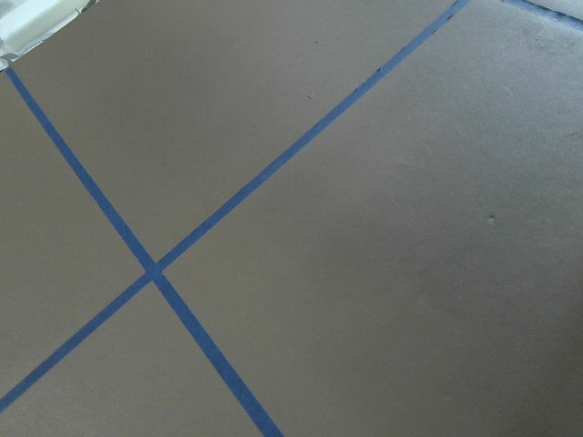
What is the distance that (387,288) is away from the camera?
0.293 m

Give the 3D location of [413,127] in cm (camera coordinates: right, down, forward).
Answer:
(10.0, -7.8, 35.0)

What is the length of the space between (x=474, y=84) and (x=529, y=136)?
0.067 metres

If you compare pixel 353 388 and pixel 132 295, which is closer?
pixel 353 388

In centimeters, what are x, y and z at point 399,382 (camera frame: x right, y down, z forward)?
(6.7, 10.1, 26.4)

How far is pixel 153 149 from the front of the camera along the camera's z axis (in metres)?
0.413

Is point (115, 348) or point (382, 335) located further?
point (115, 348)

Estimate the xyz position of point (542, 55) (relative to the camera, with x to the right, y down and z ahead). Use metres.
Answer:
(0.208, -0.137, 0.350)

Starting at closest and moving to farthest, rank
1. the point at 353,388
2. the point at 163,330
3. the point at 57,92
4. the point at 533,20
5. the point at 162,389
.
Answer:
the point at 353,388 < the point at 162,389 < the point at 163,330 < the point at 533,20 < the point at 57,92

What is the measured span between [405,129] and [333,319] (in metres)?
0.168

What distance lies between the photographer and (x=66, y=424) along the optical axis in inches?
11.96

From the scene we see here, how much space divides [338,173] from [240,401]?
0.612 ft

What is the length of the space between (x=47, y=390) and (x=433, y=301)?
0.957 ft

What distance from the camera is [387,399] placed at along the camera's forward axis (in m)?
0.261

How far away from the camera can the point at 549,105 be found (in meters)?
0.327

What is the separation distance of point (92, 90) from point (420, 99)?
36.1 cm

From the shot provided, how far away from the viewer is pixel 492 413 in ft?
0.800

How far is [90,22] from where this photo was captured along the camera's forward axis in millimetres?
552

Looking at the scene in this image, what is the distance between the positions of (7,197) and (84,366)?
0.720 feet

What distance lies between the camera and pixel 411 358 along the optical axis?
26.8 cm

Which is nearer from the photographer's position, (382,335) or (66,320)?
(382,335)

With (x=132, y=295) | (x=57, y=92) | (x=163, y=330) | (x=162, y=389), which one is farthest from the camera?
(x=57, y=92)

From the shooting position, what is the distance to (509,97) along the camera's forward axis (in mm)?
340
